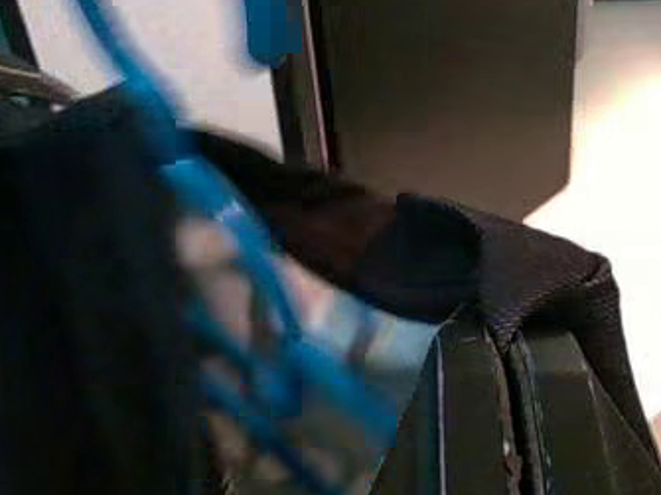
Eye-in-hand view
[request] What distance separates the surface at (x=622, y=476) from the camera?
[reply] about 7.1 cm
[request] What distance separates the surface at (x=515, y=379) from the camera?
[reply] about 8.2 cm
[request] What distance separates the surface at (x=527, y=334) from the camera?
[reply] about 8.9 cm
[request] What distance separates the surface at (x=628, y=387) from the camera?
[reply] about 9.9 cm
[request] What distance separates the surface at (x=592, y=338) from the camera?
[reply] about 9.8 cm
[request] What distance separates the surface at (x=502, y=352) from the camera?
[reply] about 8.6 cm
